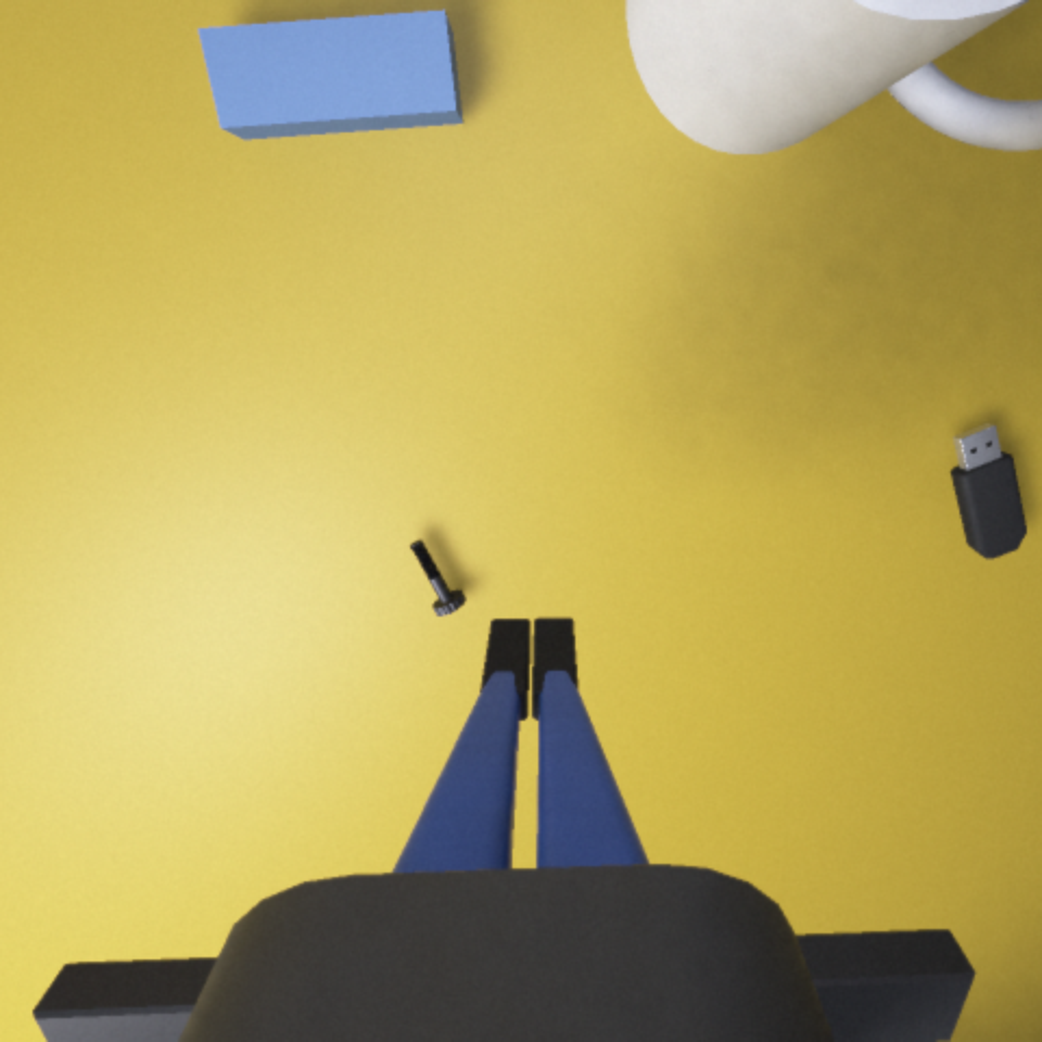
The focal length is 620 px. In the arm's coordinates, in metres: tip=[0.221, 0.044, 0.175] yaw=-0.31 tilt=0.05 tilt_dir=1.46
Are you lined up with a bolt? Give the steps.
Bolt: pixel (437, 582)
Where the gripper would land: (539, 523)
Offset right in the image ≈ -0.036 m
Offset up in the image ≈ -0.019 m
Image right, in the arm's axes = (cos(yaw), sin(yaw)) = (cos(-0.31), sin(-0.31)) = (0.952, -0.305)
Image up, in the arm's axes = (-sin(yaw), cos(yaw)) = (0.305, 0.952)
Move = offset right × image right + offset up × image up = -0.036 × (0.952, -0.305) + (-0.019) × (0.305, 0.952) = (-0.040, -0.007) m
Target = tip + move = (0.221, 0.044) + (-0.040, -0.007) = (0.181, 0.037) m
Length of the move = √((-0.040)² + (-0.007)²) = 0.041 m
Lined up (within 0.02 m)? 0.041 ≥ 0.02, so no
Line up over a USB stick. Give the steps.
USB stick: pixel (988, 493)
Where the gripper would land: (539, 523)
Offset right in the image ≈ 0.155 m
Offset up in the image ≈ 0.011 m
Image right, in the arm's axes = (cos(yaw), sin(yaw)) = (cos(-0.31), sin(-0.31)) = (0.952, -0.305)
Image up, in the arm's axes = (-sin(yaw), cos(yaw)) = (0.305, 0.952)
Move = offset right × image right + offset up × image up = 0.155 × (0.952, -0.305) + 0.011 × (0.305, 0.952) = (0.151, -0.037) m
Target = tip + move = (0.221, 0.044) + (0.151, -0.037) = (0.372, 0.007) m
Length of the move = √(0.151² + (-0.037)²) = 0.155 m
Lined up to begin with (within 0.02 m)? 0.155 ≥ 0.02, so no
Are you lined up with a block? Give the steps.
Block: pixel (333, 74)
Where the gripper would land: (539, 523)
Offset right in the image ≈ -0.049 m
Offset up in the image ≈ 0.131 m
Image right, in the arm's axes = (cos(yaw), sin(yaw)) = (cos(-0.31), sin(-0.31)) = (0.952, -0.305)
Image up, in the arm's axes = (-sin(yaw), cos(yaw)) = (0.305, 0.952)
Move = offset right × image right + offset up × image up = -0.049 × (0.952, -0.305) + 0.131 × (0.305, 0.952) = (-0.007, 0.140) m
Target = tip + move = (0.221, 0.044) + (-0.007, 0.140) = (0.214, 0.184) m
Length of the move = √((-0.007)² + 0.140²) = 0.140 m
Lined up (within 0.02 m)? 0.140 ≥ 0.02, so no
